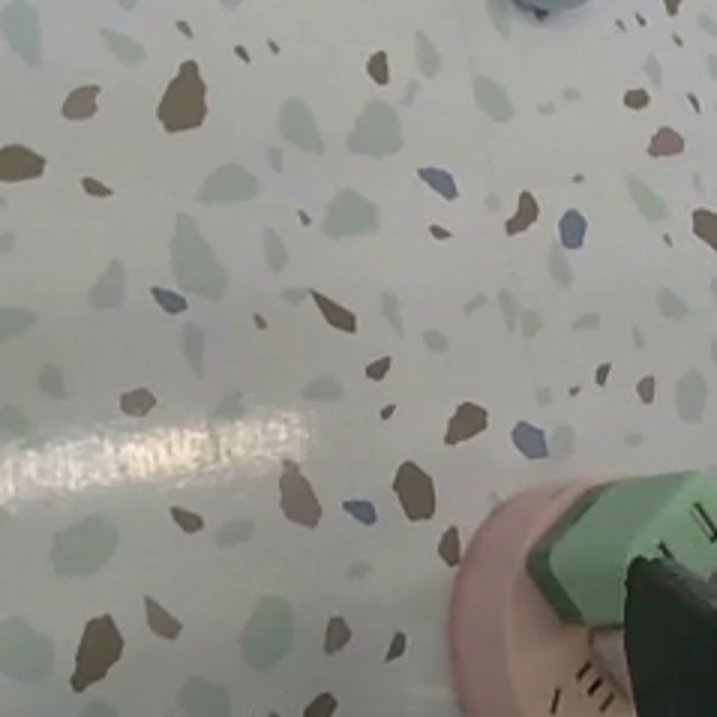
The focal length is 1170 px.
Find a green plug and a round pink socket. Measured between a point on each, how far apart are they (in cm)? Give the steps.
Green plug: pixel (670, 517), depth ≈ 31.4 cm
Round pink socket: pixel (544, 703), depth ≈ 33.8 cm
Offset in the image plane ≈ 6.4 cm
Depth offset = 33.8 − 31.4 = 2.4 cm
Total distance = √(offset in the image plane² + depth offset²) = √(6.4² + 2.4²) = 6.8 cm
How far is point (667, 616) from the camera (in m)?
0.132
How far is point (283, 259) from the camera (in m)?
0.358
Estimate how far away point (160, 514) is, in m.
0.323
